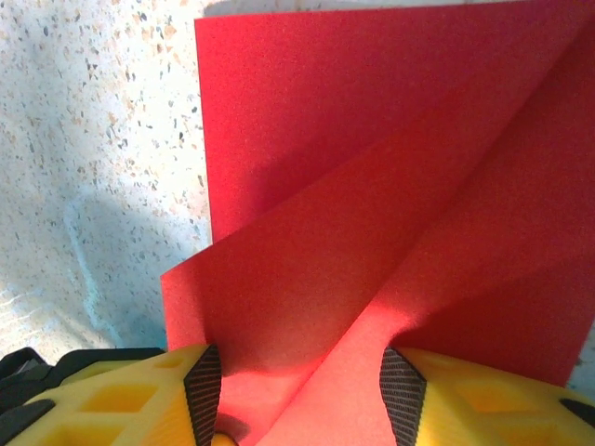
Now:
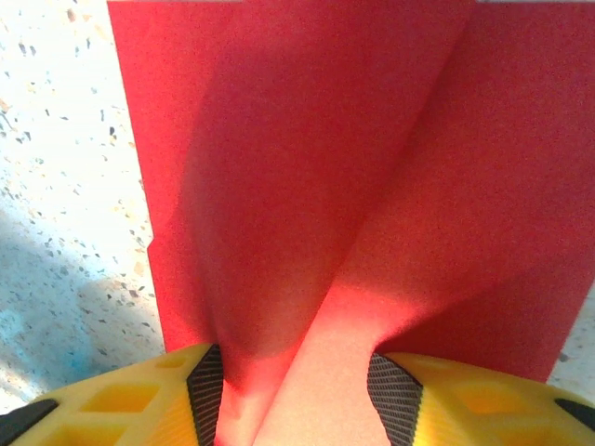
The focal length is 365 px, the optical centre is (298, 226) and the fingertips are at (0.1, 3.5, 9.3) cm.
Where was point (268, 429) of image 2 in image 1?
[289, 416]
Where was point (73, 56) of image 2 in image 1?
[159, 78]
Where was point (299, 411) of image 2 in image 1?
[318, 399]
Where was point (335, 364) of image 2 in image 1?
[352, 353]
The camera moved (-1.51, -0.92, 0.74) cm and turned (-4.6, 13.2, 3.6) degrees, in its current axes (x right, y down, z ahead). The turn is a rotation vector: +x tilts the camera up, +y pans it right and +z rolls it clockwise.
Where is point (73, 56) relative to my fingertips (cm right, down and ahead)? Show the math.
In image 1: (159, 78)
Lens distortion: small
With the camera's turn undone = (159, 78) rotated by (4.6, -13.2, -3.6) degrees = (31, 33)
Shift in x = 31 - 73 = -42 px
Pixels from centre = 31 - 298 = -267 px
Depth = (focal length · move right - pixels from centre · move ahead) / shift = (365 · (-1.51) - (-267) · 0.74) / (-42) = (-551.15 - (-197.58)) / (-42) = -353.57 / (-42) = 8.4 cm
Right of the camera = (x - centre x) · depth / focal length = (73 - 298) · 8.4 / 365 = -5.2 cm
Down from the camera = (y - centre y) · depth / focal length = (56 - 226) · 8.4 / 365 = -3.9 cm
Offset = (right, down, depth) - fingertips = (-5.2, -3.9, 8.4) - (0.1, 3.5, 9.3) = (-5.3, -7.4, -0.9) cm
Between the fingers? no
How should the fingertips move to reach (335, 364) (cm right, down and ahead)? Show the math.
In image 1: (352, 353)
Lens distortion: small
With the camera's turn undone = (352, 353) rotated by (4.6, -13.2, -3.6) degrees = (274, 319)
Shift in x = 274 - 335 = -61 px
Pixels from centre = 274 - 298 = -24 px
Depth = (focal length · move right - pixels from centre · move ahead) / shift = (365 · (-1.51) - (-24) · 0.74) / (-61) = (-551.15 - (-17.76)) / (-61) = -533.39 / (-61) = 8.7 cm
Right of the camera = (x - centre x) · depth / focal length = (335 - 298) · 8.7 / 365 = 0.9 cm
Down from the camera = (y - centre y) · depth / focal length = (364 - 226) · 8.7 / 365 = 3.3 cm
Offset = (right, down, depth) - fingertips = (0.9, 3.3, 8.7) - (0.1, 3.5, 9.3) = (0.8, -0.2, -0.6) cm
Between the fingers? yes
